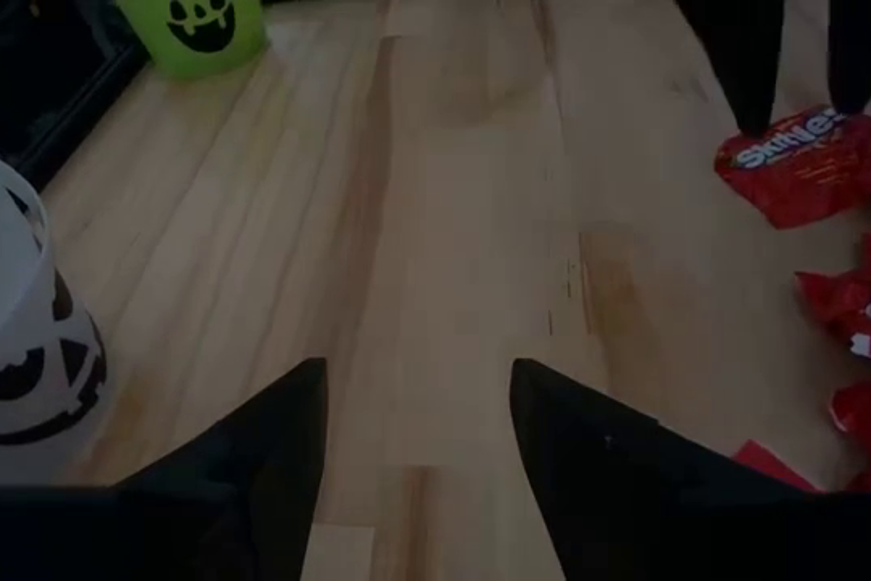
Question: Would nudging the camera leftward bring the red candy packet at (807, 171) closer to the middle of the view?
A. no B. yes
Answer: A

Question: Suppose the red candy packet at (807, 171) and a cup placed at the exact middle of the image trade positions. Which way does the cup travel, right or left?
A. right B. left
Answer: A

